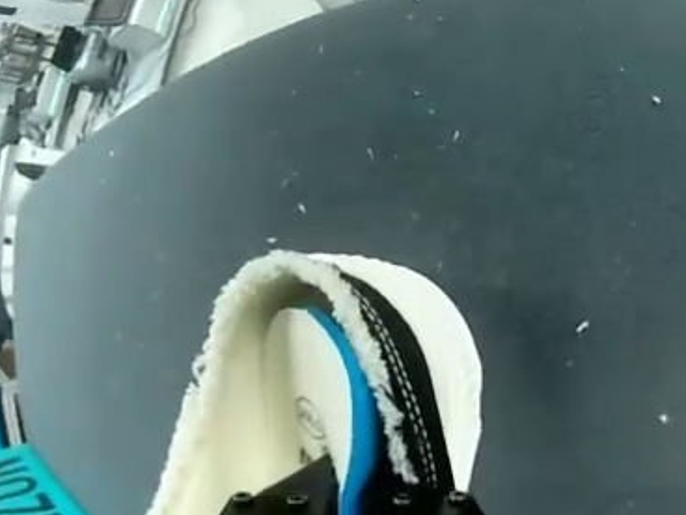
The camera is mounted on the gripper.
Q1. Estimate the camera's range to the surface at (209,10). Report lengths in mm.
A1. Its depth is about 1436 mm.

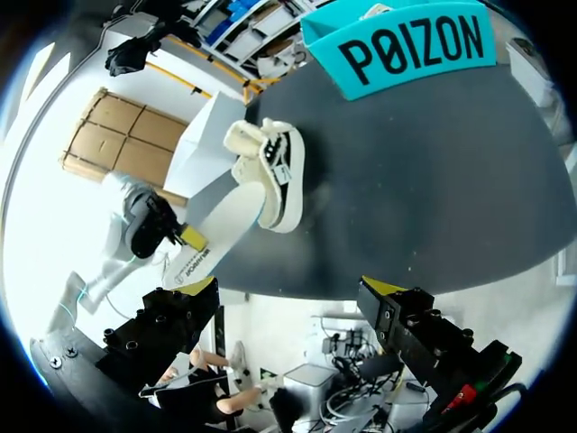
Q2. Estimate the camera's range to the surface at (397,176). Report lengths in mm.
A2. Its depth is about 247 mm.

